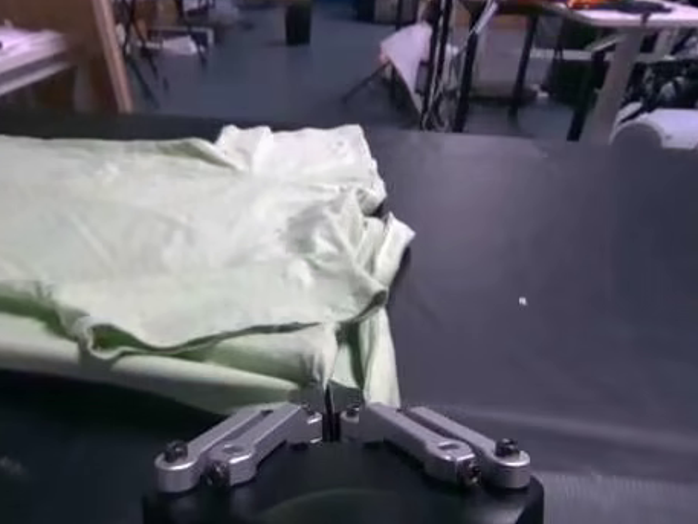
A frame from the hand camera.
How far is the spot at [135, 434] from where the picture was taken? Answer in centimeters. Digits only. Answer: 24.3
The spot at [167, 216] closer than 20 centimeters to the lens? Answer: no
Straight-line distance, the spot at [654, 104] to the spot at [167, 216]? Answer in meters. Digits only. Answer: 1.878
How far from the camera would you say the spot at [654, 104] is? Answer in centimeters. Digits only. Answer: 177.8
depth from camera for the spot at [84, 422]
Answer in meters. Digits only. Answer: 0.246
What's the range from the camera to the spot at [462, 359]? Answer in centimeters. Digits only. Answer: 29.9
